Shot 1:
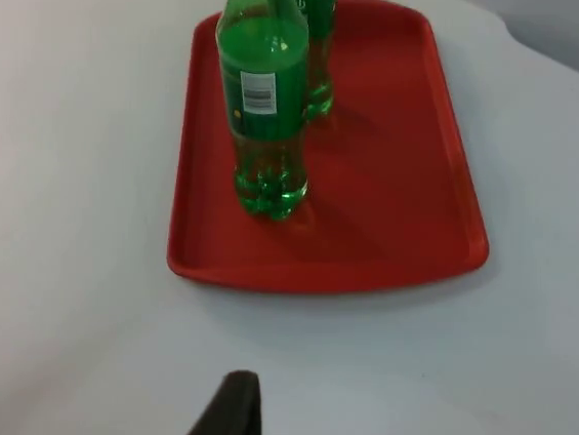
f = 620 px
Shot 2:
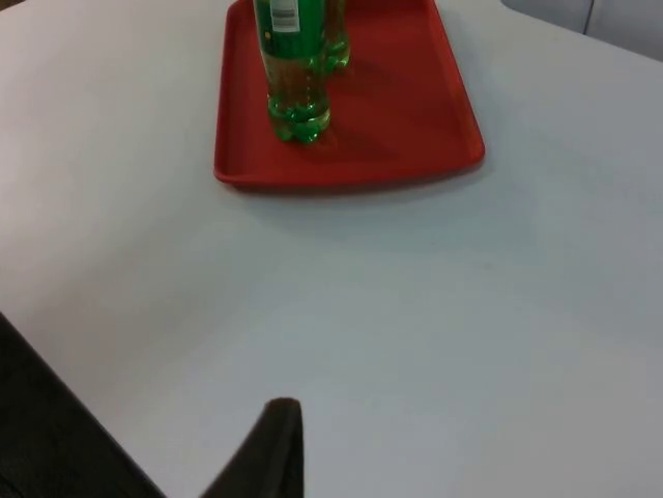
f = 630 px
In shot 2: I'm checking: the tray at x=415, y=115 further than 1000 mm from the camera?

No

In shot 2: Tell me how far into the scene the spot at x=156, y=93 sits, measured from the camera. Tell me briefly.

Estimated at 701 mm.

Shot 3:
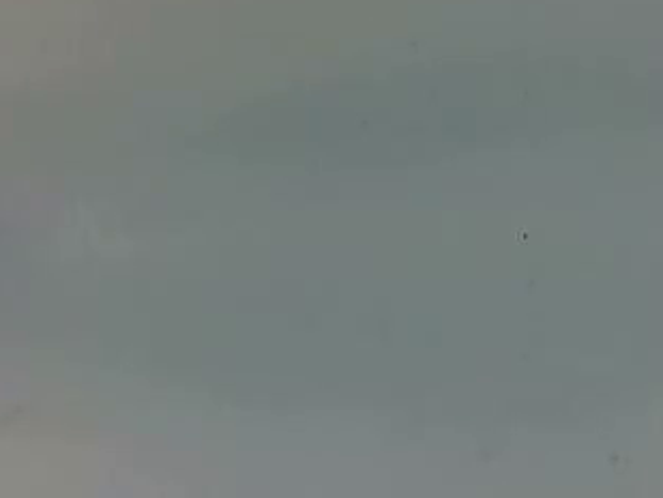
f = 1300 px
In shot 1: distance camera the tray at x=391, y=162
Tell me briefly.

Its depth is about 568 mm.

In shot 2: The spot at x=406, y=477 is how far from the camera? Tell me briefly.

Close to 400 mm.

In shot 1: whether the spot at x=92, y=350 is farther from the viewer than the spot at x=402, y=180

No

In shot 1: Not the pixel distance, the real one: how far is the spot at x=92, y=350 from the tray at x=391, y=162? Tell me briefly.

That's roughly 300 mm.

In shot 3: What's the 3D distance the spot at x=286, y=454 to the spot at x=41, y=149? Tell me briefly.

approx 205 mm

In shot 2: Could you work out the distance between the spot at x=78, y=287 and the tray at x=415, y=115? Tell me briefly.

Estimated: 361 mm.

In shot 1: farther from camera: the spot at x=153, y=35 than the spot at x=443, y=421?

Yes

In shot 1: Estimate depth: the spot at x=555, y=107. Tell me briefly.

Close to 612 mm.

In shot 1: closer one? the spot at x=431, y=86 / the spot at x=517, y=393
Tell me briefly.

I'd say the spot at x=517, y=393.

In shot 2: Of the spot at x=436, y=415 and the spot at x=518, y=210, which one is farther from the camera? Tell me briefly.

The spot at x=518, y=210 sits farther back.

